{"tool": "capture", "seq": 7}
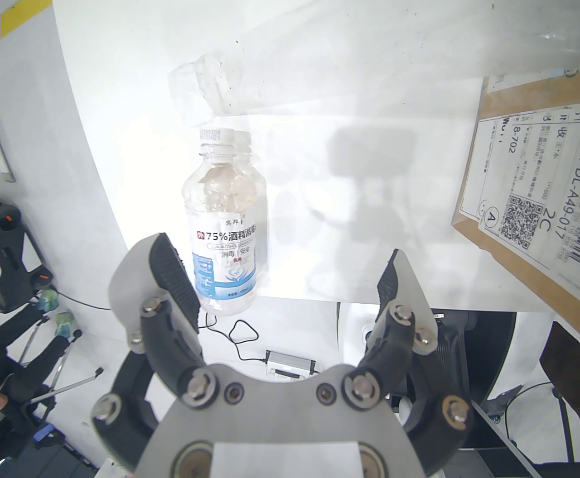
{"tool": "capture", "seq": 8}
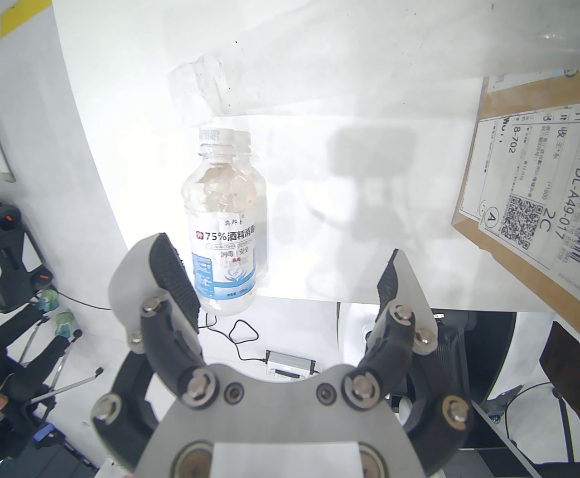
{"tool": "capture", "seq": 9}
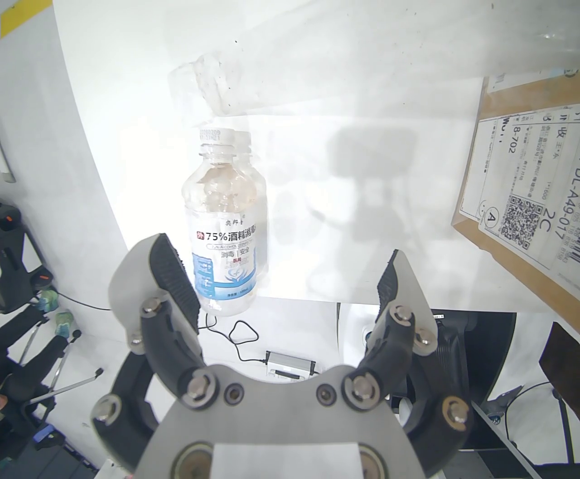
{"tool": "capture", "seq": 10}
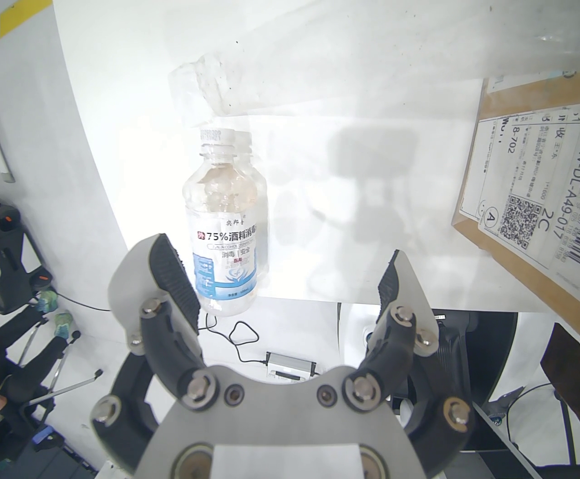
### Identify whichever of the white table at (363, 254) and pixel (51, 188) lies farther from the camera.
Pixel (51, 188).

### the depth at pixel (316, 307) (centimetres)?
104.0 centimetres.

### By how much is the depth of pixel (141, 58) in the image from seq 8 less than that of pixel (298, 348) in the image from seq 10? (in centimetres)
98.0 centimetres.

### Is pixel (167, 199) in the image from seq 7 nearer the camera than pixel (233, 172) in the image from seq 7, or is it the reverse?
Pixel (233, 172) in the image from seq 7.

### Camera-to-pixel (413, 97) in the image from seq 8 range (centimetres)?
16.5 centimetres.

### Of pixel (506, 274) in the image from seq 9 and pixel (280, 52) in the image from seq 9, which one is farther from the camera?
Pixel (506, 274) in the image from seq 9.

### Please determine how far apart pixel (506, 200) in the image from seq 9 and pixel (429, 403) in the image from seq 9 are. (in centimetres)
13.7 centimetres.

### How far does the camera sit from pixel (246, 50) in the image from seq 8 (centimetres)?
17.3 centimetres.

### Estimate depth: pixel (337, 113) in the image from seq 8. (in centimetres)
18.1 centimetres.

